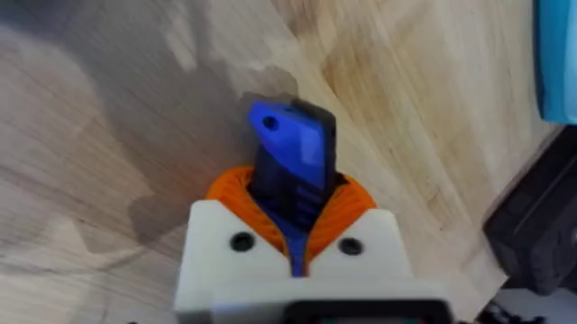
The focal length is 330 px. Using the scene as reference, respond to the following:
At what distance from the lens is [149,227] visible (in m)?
0.175

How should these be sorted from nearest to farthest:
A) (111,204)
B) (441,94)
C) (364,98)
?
(111,204)
(364,98)
(441,94)

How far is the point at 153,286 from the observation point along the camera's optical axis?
0.629 ft

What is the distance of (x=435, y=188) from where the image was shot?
307 millimetres

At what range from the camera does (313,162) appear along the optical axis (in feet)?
0.552

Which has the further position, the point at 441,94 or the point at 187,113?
the point at 441,94

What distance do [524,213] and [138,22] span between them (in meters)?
0.417

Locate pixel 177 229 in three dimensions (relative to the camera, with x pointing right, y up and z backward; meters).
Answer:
(-0.064, -0.041, -0.184)

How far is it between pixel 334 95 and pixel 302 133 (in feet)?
0.171

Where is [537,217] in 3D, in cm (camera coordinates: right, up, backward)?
(27.0, -6.6, -36.1)

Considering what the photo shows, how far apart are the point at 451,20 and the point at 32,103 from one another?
0.246 m

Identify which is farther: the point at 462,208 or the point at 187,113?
the point at 462,208

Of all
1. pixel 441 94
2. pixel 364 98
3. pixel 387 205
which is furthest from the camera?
pixel 387 205

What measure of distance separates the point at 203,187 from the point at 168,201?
1.9 cm

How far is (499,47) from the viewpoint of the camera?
0.270 m

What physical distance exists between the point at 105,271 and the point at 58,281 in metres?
0.021

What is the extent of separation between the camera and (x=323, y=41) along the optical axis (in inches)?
7.24

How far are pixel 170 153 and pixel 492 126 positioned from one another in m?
0.295

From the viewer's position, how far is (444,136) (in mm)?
280

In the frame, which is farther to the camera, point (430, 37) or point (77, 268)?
point (430, 37)

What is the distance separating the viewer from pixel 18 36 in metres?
0.119

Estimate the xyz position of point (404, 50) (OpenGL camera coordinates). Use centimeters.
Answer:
(7.4, 7.1, -21.8)

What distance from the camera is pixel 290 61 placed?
7.05 inches
